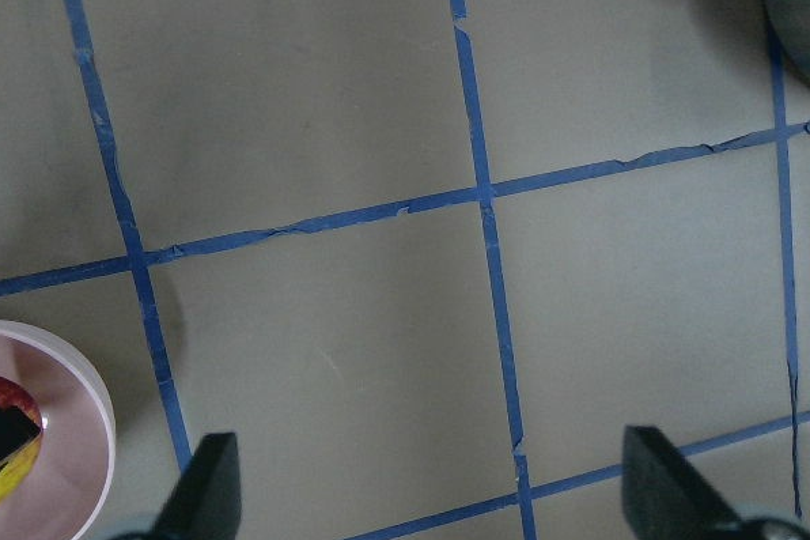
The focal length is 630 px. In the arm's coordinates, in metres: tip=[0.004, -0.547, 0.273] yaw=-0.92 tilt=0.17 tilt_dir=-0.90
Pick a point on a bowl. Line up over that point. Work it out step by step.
Bowl: at (60, 495)
Spot straight below the gripper: (332, 267)
Gap right in the image ≈ -0.178 m
Gap up in the image ≈ -0.138 m
Image right, in the arm's axes = (cos(yaw), sin(yaw)) = (cos(-0.92), sin(-0.92)) = (0.606, -0.796)
Image up, in the arm's axes = (-sin(yaw), cos(yaw)) = (0.796, 0.606)
Move = gap right × image right + gap up × image up = -0.178 × (0.606, -0.796) + (-0.138) × (0.796, 0.606) = (-0.218, 0.058) m
Target = tip + move = (0.004, -0.547) + (-0.218, 0.058) = (-0.214, -0.489) m
Length of the move = √((-0.218)² + 0.058²) = 0.226 m
Lined up before moving (within 0.02 m)? 0.226 ≥ 0.02, so no
